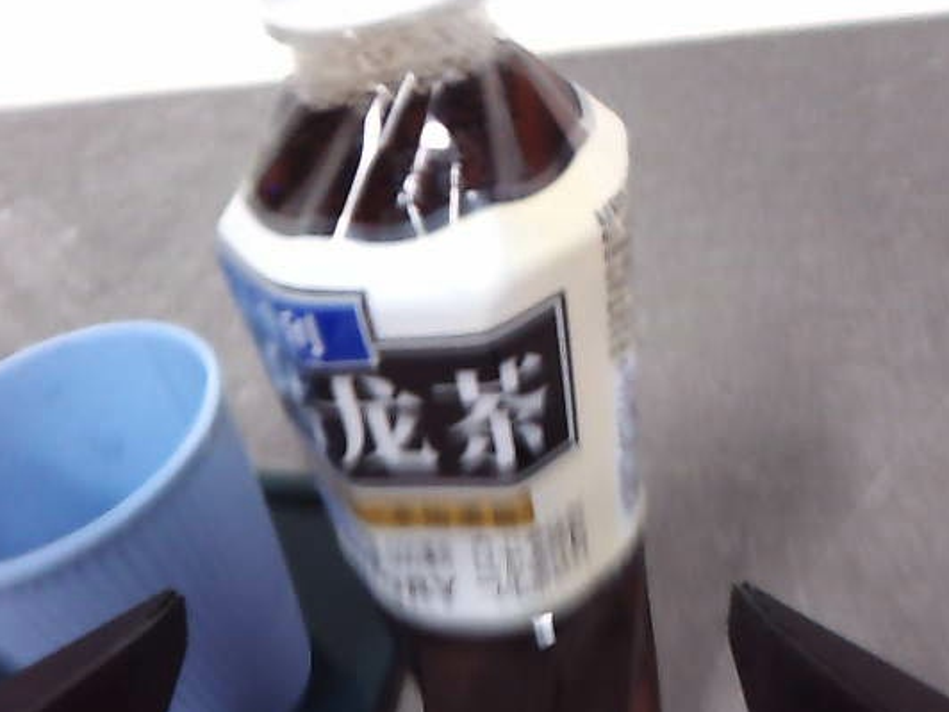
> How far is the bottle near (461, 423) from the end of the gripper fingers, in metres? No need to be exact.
0.04
